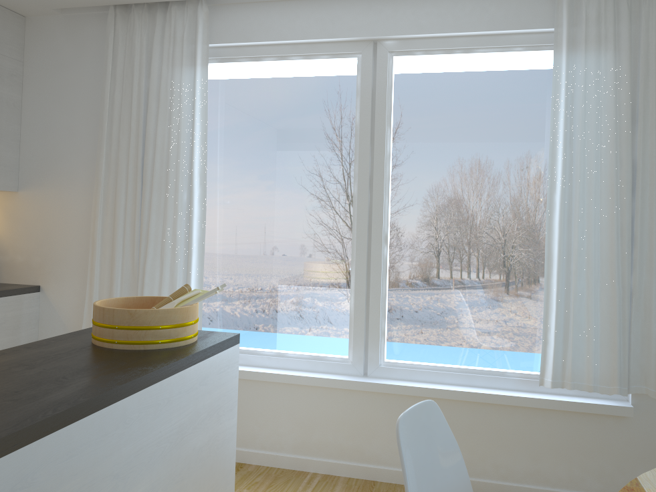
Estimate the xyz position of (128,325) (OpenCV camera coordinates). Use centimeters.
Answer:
(-68, 27, 204)

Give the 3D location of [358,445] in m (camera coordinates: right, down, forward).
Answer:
(0.17, 1.10, 3.35)

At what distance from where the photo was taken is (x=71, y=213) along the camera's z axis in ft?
12.4

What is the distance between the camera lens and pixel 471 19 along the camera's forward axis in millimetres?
3134

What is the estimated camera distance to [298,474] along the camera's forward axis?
3.38 meters

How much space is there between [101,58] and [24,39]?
0.60 metres

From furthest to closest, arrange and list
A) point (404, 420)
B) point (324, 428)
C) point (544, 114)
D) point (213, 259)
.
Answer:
point (213, 259) > point (324, 428) > point (544, 114) > point (404, 420)

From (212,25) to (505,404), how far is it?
107 inches

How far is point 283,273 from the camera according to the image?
11.6ft

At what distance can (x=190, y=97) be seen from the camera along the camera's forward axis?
138 inches

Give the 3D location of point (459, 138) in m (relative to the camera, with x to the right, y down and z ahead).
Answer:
(0.73, -0.60, 3.26)

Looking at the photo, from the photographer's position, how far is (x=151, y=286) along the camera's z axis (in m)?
3.51

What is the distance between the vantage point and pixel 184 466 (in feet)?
6.52

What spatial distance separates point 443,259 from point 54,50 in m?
2.80

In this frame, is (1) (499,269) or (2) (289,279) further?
(2) (289,279)

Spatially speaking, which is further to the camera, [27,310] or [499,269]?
[27,310]

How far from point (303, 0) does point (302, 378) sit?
7.11 ft

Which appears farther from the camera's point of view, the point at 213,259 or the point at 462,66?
the point at 213,259

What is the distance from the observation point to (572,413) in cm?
307

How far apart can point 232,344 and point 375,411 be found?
4.23 feet

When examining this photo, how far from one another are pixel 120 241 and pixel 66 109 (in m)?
0.96

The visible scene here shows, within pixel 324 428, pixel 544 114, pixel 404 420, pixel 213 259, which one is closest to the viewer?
pixel 404 420

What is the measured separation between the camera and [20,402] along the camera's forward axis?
4.71 feet
